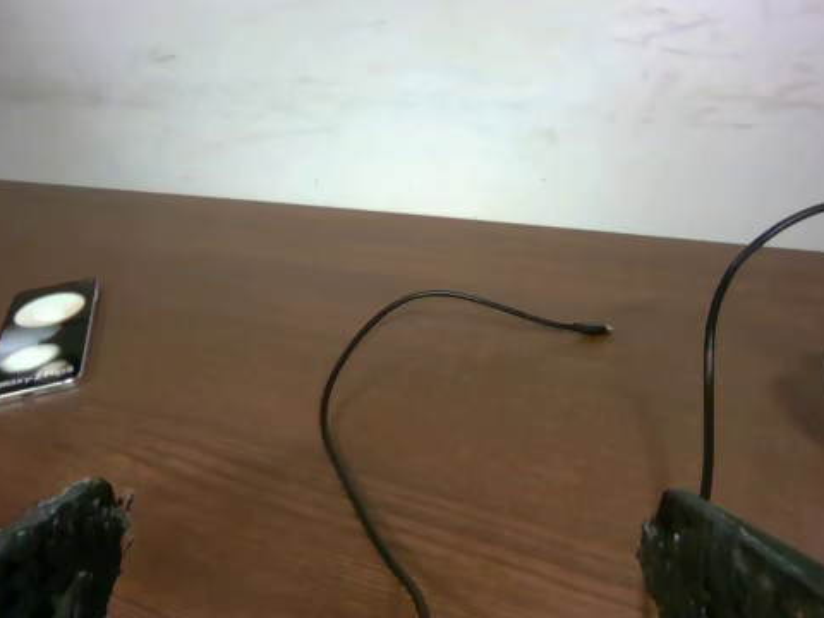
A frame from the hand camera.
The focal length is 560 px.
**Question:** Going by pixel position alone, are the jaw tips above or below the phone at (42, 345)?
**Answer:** below

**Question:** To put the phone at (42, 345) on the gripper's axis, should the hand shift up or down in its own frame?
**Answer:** down

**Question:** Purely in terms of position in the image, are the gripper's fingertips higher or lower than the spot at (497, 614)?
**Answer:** higher

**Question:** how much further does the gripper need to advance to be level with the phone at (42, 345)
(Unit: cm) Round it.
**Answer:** 31 cm

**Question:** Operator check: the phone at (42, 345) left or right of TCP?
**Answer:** left

